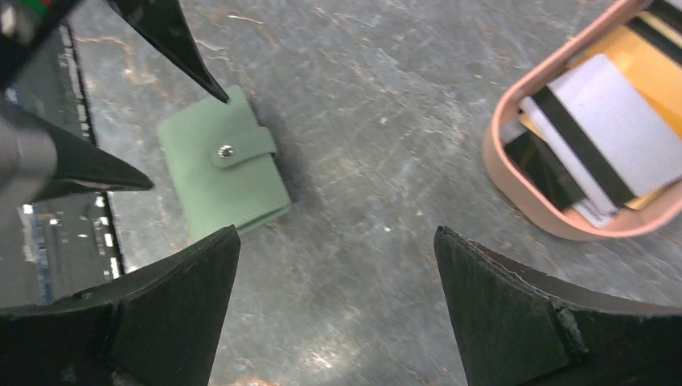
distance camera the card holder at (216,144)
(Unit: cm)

approximately 25.0 centimetres

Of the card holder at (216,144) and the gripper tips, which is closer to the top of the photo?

the card holder at (216,144)

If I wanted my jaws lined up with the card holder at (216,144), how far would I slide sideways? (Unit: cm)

left by 8.7 centimetres

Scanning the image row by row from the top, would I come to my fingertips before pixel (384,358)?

yes

